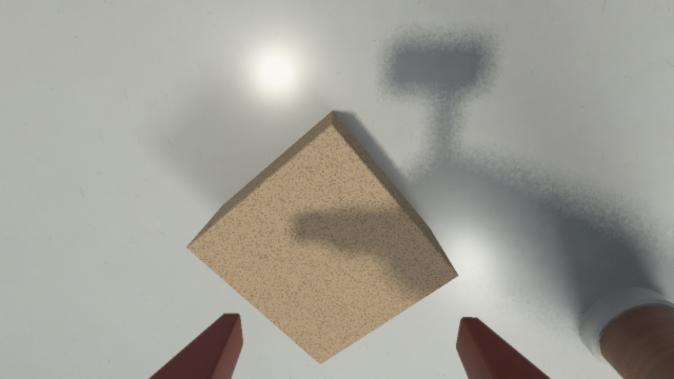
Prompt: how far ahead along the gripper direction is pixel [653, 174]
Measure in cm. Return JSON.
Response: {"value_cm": 18.4}

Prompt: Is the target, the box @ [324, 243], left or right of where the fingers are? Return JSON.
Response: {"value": "left"}

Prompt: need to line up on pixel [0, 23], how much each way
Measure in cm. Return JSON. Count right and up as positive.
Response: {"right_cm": -25.8, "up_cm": 11.9}

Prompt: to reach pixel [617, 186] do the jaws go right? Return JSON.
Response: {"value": true}

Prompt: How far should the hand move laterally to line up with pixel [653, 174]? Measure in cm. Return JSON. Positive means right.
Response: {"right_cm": 27.2}

